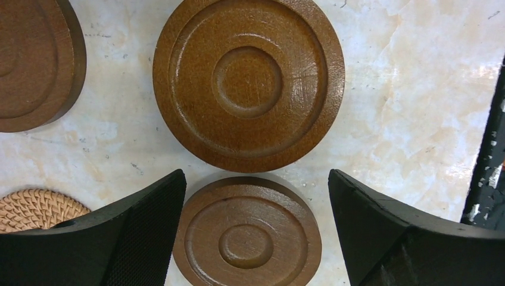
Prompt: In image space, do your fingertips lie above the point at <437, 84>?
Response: No.

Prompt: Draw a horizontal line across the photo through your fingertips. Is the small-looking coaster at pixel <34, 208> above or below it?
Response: Below.

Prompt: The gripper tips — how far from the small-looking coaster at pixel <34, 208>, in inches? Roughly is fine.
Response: 7 inches.

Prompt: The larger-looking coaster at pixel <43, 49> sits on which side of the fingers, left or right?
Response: Left.

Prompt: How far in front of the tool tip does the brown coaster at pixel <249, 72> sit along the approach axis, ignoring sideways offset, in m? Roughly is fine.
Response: 0.05 meters.

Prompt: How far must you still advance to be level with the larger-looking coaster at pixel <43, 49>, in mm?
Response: 55 millimeters.

